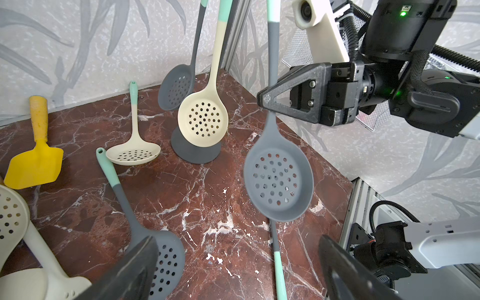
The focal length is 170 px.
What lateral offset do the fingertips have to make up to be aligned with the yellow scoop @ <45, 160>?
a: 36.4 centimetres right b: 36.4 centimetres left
b
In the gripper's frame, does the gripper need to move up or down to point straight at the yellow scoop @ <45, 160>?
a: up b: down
b
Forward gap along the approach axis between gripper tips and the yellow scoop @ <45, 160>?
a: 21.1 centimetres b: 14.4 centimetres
a
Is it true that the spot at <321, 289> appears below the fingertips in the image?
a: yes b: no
a
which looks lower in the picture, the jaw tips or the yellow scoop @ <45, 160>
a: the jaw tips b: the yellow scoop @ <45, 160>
a
